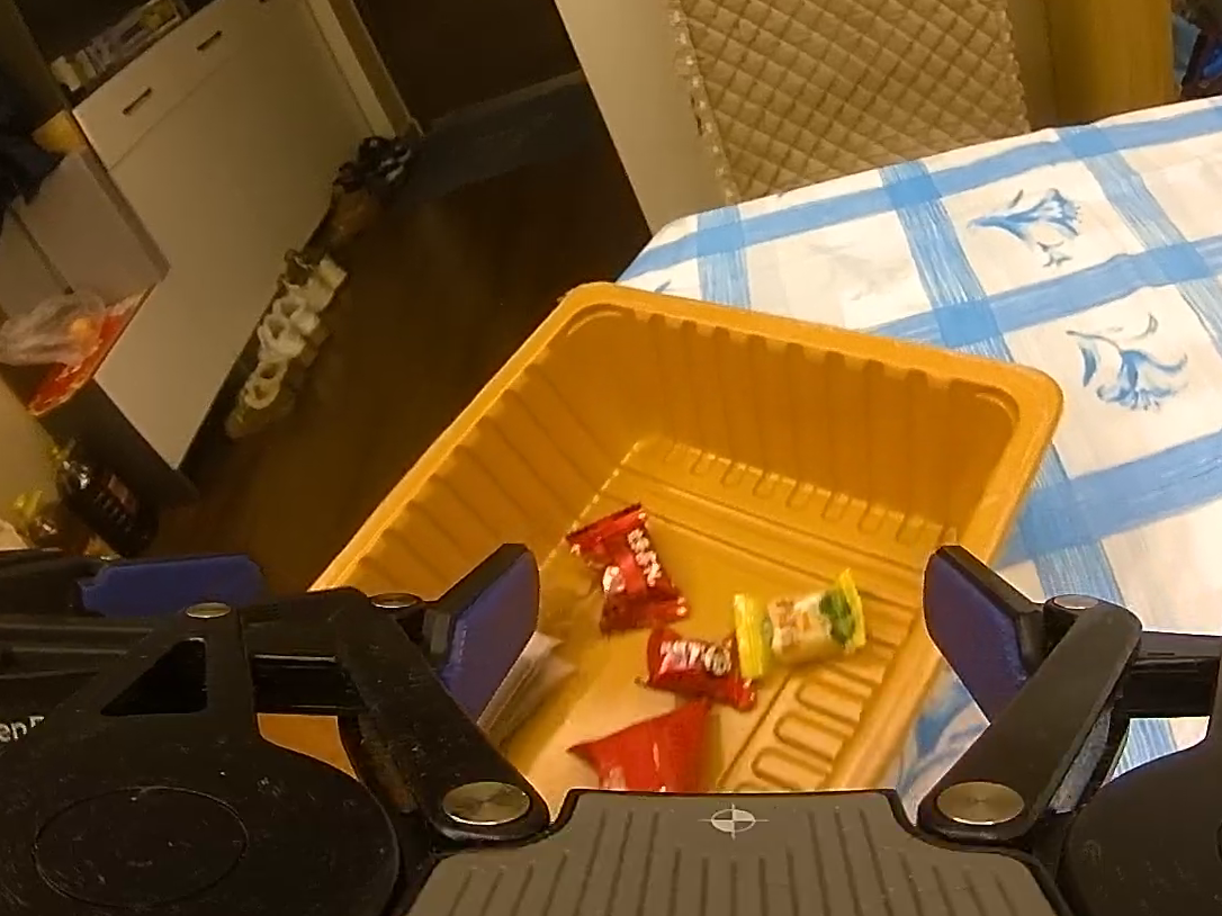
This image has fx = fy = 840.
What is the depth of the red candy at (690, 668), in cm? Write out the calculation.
Physical size: about 3.1 cm
Edge pixels: (647, 665), (739, 673)
Size in pixels = sqrt((739 - 647)^2 + (673 - 665)^2) = 92 px
Distance = focal length * physical size / size in pixels = 840 * 3.1 / 92 = 28.3 cm
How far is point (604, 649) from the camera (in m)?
0.306
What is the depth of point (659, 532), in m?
0.342
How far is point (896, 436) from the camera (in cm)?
29.7
